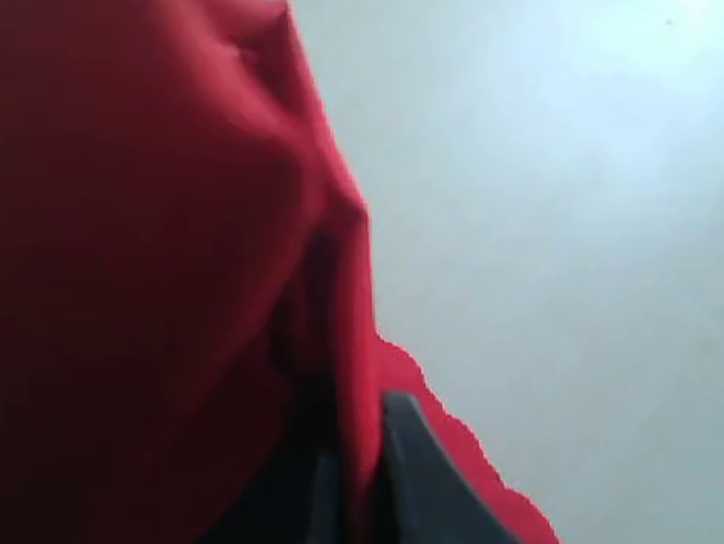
Question: How distant is the spot at (x=533, y=216) from the spot at (x=680, y=342), in cm?
Answer: 8.3

Question: Calculate the distance from the spot at (x=689, y=158) to the spot at (x=352, y=32). (Unit: cm)
Answer: 17.4

Question: How far into the scene is the spot at (x=680, y=342), counting from the camera, in cm?
Answer: 33.1

Question: Estimate the camera's range to the spot at (x=626, y=356). (Unit: cm)
Answer: 32.4

Question: What's the straight distance from the spot at (x=599, y=143) over to the spot at (x=626, y=356), in cm?
Answer: 10.3

Question: Is the spot at (x=352, y=32) more than 20 cm from where the picture was taken? Yes or no?
Answer: Yes

